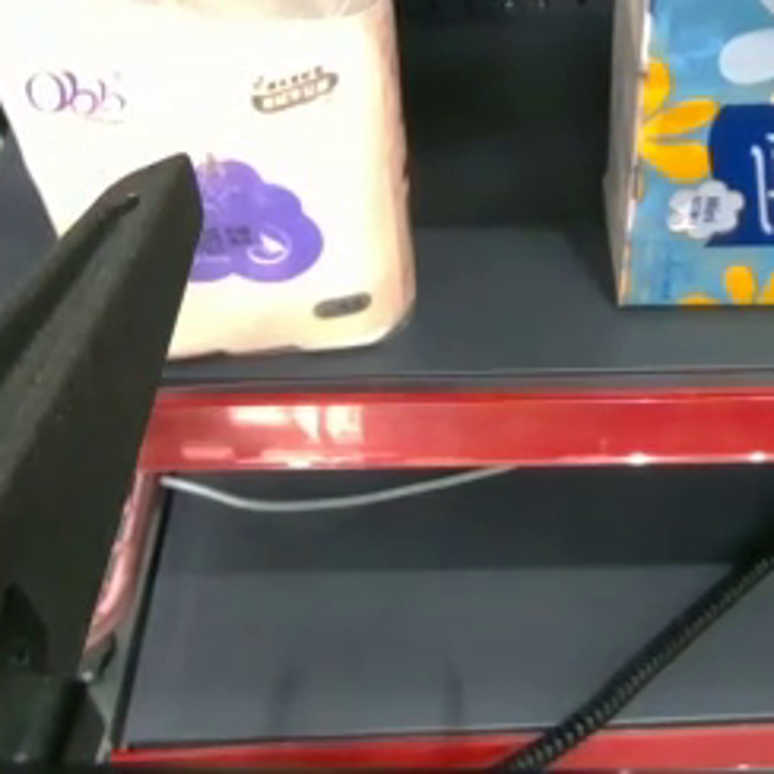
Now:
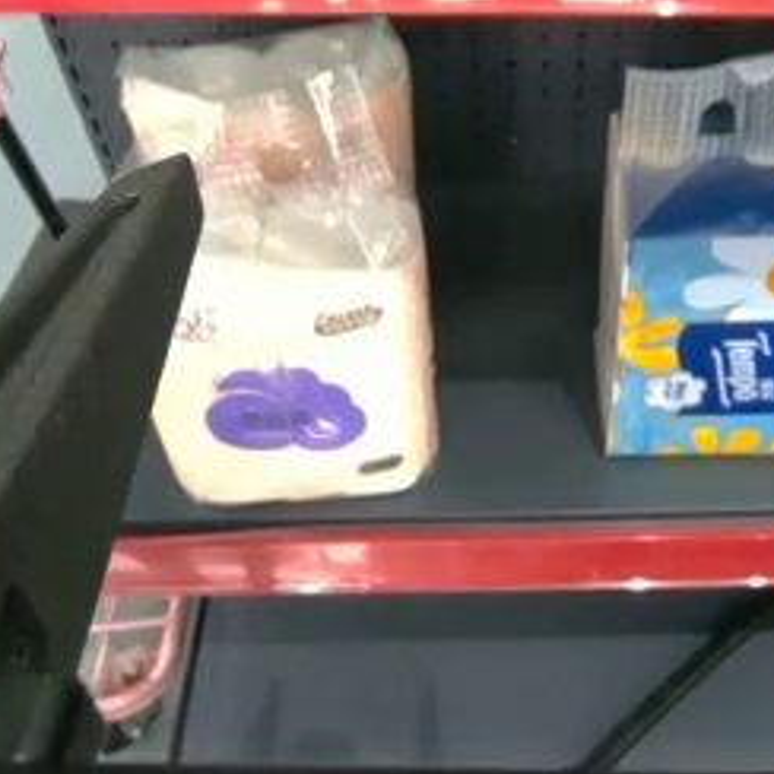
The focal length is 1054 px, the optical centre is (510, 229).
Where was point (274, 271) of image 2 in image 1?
[200, 22]
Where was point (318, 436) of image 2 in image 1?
[264, 262]
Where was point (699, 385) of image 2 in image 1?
[734, 201]
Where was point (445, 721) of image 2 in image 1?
[432, 658]
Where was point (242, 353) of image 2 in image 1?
[160, 138]
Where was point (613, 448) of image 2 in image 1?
[627, 296]
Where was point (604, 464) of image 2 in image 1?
[616, 317]
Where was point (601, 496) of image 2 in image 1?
[612, 353]
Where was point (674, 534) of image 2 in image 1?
[700, 395]
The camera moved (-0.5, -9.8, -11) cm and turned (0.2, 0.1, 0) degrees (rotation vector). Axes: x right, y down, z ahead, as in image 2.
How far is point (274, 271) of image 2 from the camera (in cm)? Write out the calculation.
In image 1: (200, 22)
Lens distortion: small
With the camera's turn undone = (200, 22) rotated by (-0.2, -0.1, 0) degrees = (198, 26)
Parallax in y = 26 - 271 = -245 px
Pixels from centre = 26 - 229 = -203 px
Depth = (focal length * move down - pixels from centre * move ahead) / parallax = (1054 * (-9.8) - (-203) * (-11)) / (-245) = (-10329.2 - 2233) / (-245) = -12562.2 / (-245) = 51.3 cm
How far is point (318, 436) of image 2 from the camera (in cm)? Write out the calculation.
In image 1: (264, 262)
Lens distortion: small
With the camera's turn undone = (264, 262) rotated by (-0.2, -0.1, 0) degrees = (262, 266)
Parallax in y = 266 - 436 = -170 px
Pixels from centre = 266 - 229 = 37 px
Depth = (focal length * move down - pixels from centre * move ahead) / parallax = (1054 * (-9.8) - 37 * (-11)) / (-170) = (-10329.2 - (-407)) / (-170) = -9922.2 / (-170) = 58.4 cm
